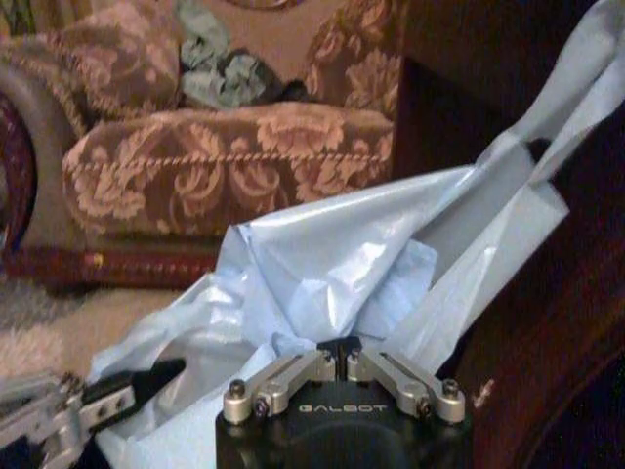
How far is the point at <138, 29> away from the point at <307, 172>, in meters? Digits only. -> 0.734
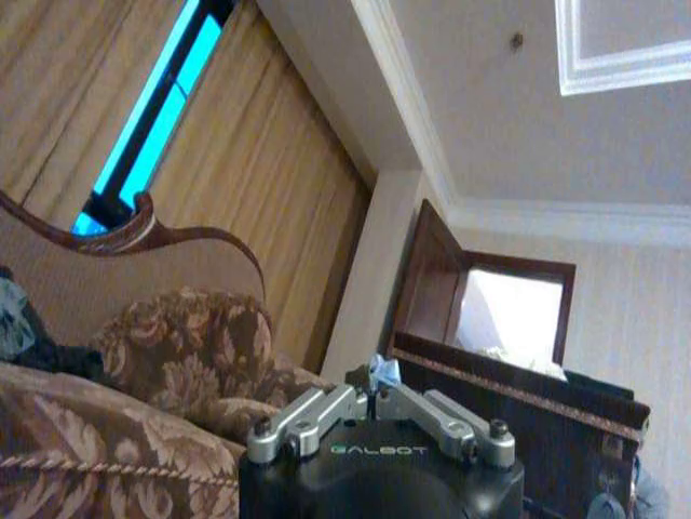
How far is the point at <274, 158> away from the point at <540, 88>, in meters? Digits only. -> 2.020
